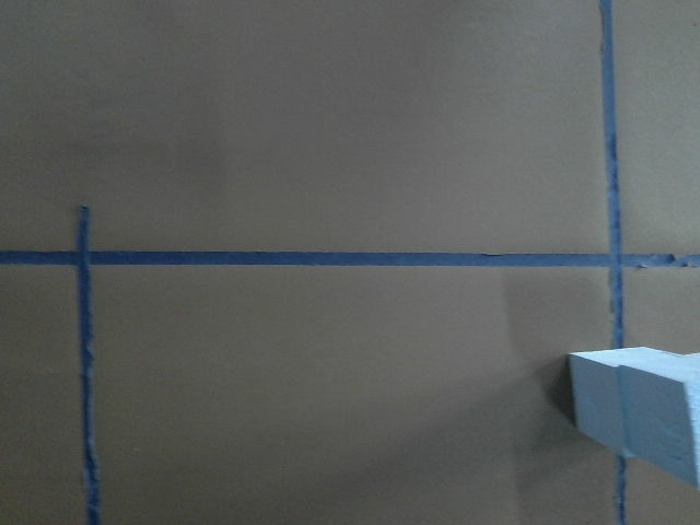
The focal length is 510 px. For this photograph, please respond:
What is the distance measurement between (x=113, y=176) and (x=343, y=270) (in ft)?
0.59

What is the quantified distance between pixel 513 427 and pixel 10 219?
1.315 feet

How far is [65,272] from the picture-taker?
0.37 metres

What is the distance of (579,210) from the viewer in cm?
39.2

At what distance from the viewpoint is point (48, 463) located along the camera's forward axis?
36.5 cm

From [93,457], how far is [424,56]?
1.257 feet

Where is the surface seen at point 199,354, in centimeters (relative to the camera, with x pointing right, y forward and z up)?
(-11.0, 37.3, -6.5)

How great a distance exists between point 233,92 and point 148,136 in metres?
0.07

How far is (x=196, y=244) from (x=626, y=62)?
14.04 inches

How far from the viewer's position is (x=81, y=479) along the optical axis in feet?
1.20

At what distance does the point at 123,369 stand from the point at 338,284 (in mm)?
168

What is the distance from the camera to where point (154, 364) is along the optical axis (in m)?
0.37

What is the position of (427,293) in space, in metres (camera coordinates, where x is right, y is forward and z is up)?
(0.058, 0.384, -0.021)

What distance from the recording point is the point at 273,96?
14.77 inches

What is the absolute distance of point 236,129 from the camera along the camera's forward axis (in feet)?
1.23

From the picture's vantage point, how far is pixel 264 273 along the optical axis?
37.6 cm

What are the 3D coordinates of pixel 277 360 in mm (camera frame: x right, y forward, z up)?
(-54, 377, -70)

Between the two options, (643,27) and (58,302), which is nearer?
(58,302)

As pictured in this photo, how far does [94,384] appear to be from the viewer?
36.8 cm

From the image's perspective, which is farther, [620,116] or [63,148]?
[620,116]
